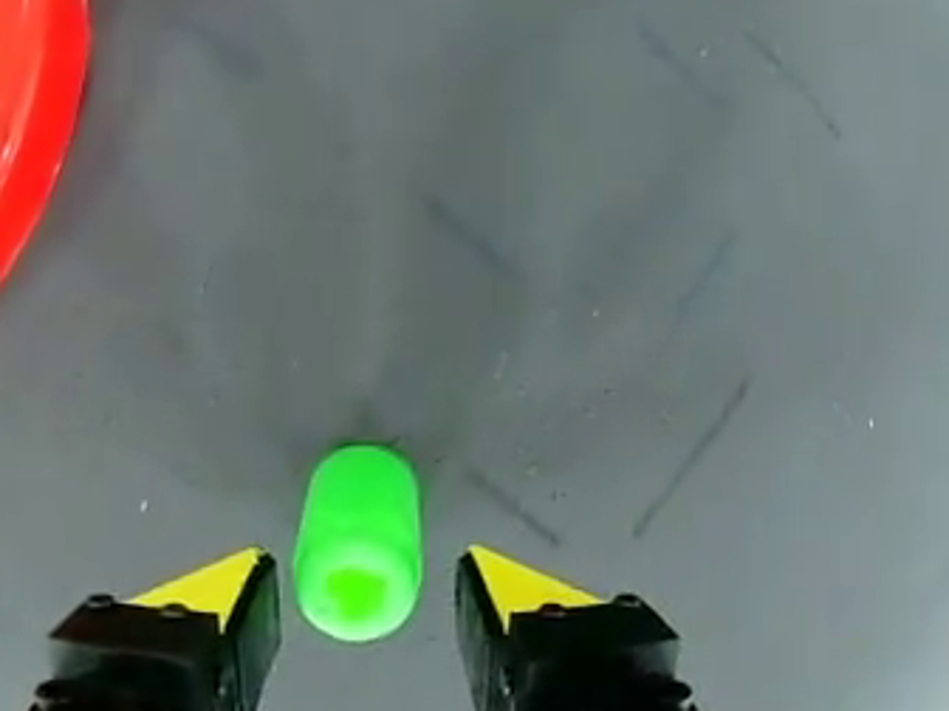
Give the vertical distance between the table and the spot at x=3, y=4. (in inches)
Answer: 0.9 inches.
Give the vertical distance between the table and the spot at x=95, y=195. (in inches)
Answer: 0.0 inches.
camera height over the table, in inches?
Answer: 6.0 inches.
